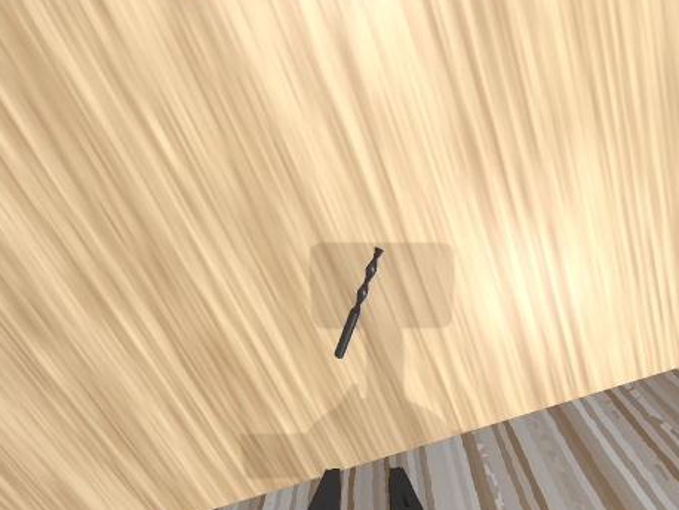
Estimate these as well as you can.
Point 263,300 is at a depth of nine inches.
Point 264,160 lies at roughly eight inches from the camera.
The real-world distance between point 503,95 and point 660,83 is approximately three inches.
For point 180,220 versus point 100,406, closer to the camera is point 180,220.
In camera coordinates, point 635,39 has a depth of seven inches.
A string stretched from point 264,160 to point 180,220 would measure two inches.
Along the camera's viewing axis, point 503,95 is seven inches out.
